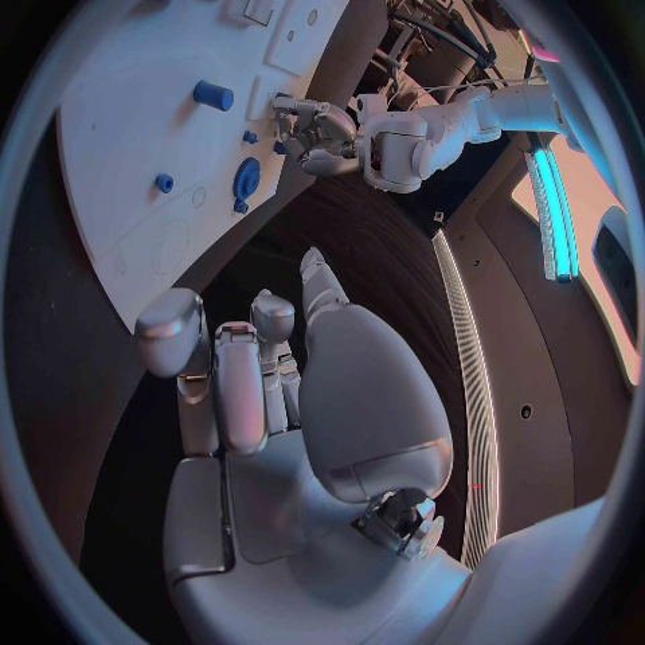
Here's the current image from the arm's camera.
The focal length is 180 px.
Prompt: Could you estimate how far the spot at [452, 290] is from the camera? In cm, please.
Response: Looking through the camera, the spot at [452, 290] is about 178.7 centimetres away.

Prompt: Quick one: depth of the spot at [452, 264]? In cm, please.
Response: The spot at [452, 264] sits 200.6 centimetres from the camera.

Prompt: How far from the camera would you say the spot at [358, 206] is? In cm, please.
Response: Looking through the camera, the spot at [358, 206] is about 151.3 centimetres away.

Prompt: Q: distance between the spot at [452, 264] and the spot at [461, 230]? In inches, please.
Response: A straight line from the spot at [452, 264] to the spot at [461, 230] would be 21.7 inches long.

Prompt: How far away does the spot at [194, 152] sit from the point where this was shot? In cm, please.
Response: The distance between the lens and the spot at [194, 152] is 13.2 centimetres.

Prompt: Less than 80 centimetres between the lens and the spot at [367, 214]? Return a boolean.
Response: false

